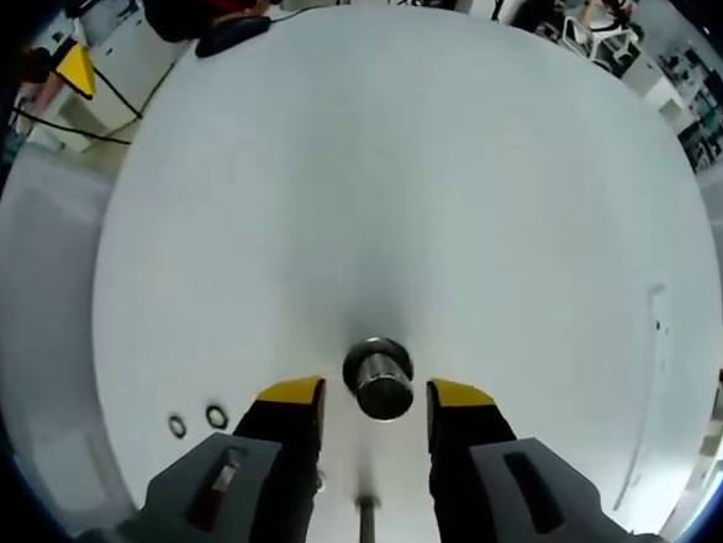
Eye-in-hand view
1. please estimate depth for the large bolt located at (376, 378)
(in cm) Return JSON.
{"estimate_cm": 7.9}
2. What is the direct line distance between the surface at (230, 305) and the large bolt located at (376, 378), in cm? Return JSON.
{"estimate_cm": 11.6}
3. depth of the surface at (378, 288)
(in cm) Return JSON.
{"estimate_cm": 15.2}
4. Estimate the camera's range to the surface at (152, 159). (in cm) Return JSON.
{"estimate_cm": 18.2}
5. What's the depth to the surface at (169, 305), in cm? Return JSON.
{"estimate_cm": 15.3}
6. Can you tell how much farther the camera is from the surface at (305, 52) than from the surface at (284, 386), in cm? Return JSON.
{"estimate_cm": 11.1}
